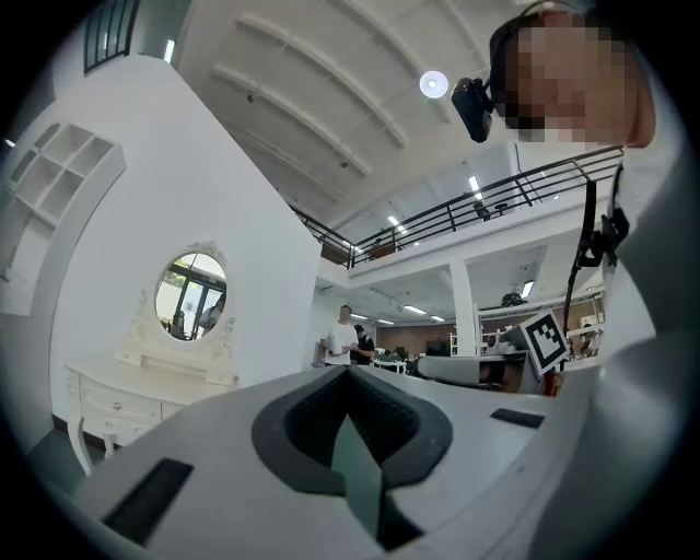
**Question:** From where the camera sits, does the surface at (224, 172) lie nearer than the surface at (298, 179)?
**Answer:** yes

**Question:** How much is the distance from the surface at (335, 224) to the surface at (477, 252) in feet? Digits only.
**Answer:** 14.6

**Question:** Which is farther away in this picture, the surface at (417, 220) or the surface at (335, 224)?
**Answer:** surface at (335, 224)

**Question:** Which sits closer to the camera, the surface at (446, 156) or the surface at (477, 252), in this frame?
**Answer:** surface at (477, 252)

